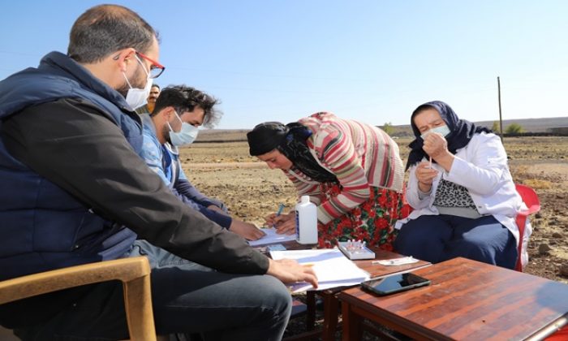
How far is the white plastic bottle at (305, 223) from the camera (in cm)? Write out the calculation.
Opposite edges: (305, 195), (307, 245)
Physical size ≈ 31.2 cm
Apparent size = sqrt((307 - 305)^2 + (245 - 195)^2) = 50 px
Focal length ≈ 410 px
Distance from the camera = focal length * physical size / apparent size = 410 * 31.2 / 50 = 255.8 cm
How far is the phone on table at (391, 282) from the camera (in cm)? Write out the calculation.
Opposite edges: (364, 290), (422, 276)
Physical size ≈ 24.9 cm
Apparent size = sqrt((422 - 364)^2 + (290 - 276)^2) = 60 px
Distance from the camera = focal length * physical size / apparent size = 410 * 24.9 / 60 = 170.2 cm
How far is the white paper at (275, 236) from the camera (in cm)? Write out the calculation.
Opposite edges: (248, 242), (296, 235)
Physical size ≈ 32.7 cm
Apparent size = sqrt((296 - 248)^2 + (242 - 235)^2) = 49 px
Distance from the camera = focal length * physical size / apparent size = 410 * 32.7 / 49 = 273.6 cm
